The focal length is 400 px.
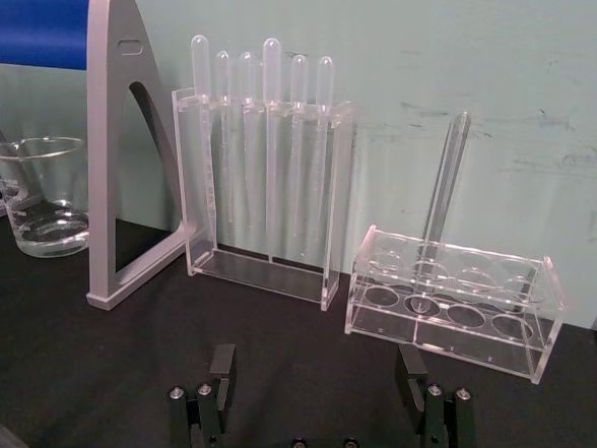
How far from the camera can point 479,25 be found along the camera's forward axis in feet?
1.00

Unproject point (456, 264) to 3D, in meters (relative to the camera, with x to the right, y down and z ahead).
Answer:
(0.148, 0.038, 0.375)

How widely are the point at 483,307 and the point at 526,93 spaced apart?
0.19 meters

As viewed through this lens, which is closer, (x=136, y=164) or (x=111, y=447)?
(x=111, y=447)

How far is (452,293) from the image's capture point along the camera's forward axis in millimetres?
385

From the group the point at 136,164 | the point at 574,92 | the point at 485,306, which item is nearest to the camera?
the point at 574,92

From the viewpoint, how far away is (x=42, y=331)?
33.4 cm

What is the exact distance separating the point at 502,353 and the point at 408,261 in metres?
0.11

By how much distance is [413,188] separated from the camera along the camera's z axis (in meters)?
0.38

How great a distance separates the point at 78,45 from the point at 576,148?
16.25 inches

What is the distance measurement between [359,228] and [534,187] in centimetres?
16.0

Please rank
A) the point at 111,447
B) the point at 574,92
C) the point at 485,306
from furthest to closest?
the point at 485,306 → the point at 574,92 → the point at 111,447

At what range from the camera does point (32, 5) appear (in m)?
0.34

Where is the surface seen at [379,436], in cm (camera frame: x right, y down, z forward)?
(5.3, 13.9, 25.8)

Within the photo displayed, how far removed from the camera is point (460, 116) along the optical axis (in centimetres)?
33.5

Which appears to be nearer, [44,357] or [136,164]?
[44,357]

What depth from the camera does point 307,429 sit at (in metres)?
0.26

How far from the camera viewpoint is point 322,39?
0.35m

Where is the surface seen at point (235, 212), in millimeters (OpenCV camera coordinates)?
(-73, -13, 460)

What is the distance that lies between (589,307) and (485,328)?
99 mm

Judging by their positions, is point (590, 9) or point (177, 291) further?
point (177, 291)

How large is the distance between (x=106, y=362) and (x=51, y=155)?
22.1cm

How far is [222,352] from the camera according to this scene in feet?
0.51
